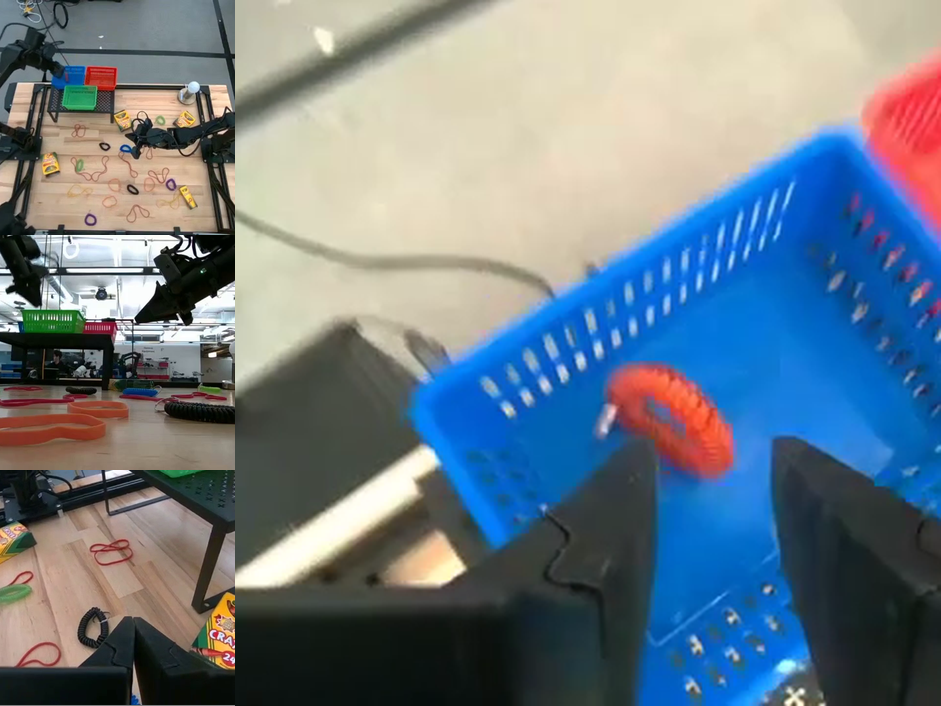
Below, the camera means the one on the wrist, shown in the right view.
if the hand moves 6.5 inches straight ahead, does it still fall short of the blue basket located at (889, 392)
Return JSON. Answer: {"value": false}
teleop check: sideways distance from claw to the blue basket located at (889, 392), in inches? Return JSON. Count right as positive. Answer: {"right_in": 2.9}
